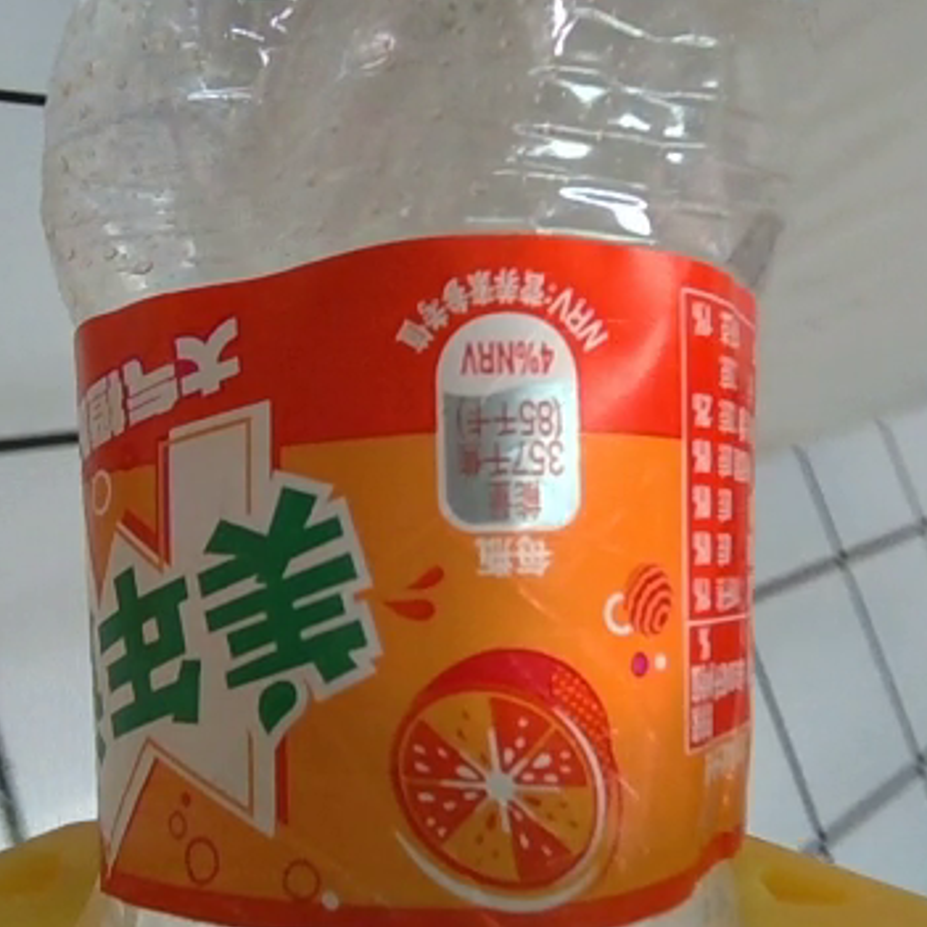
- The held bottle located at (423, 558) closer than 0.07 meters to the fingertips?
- Yes.
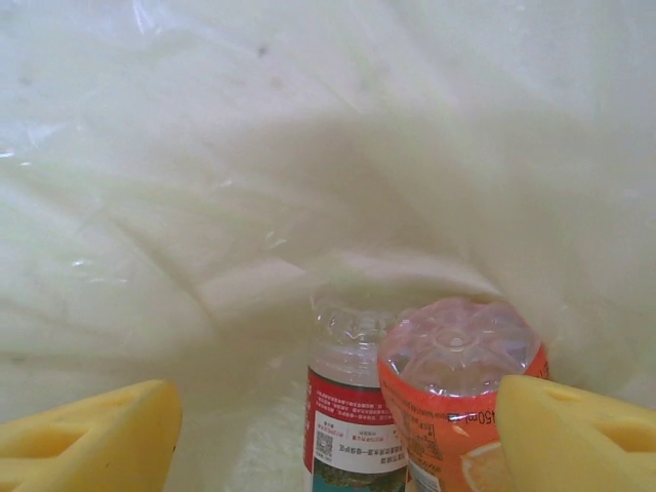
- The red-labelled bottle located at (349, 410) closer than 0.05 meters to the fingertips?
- No.
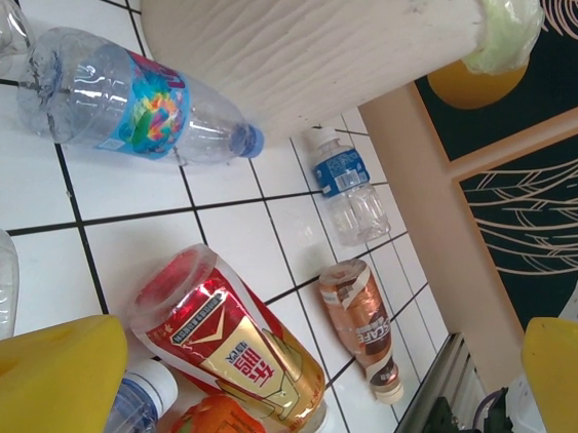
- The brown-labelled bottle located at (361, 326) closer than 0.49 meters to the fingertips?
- Yes.
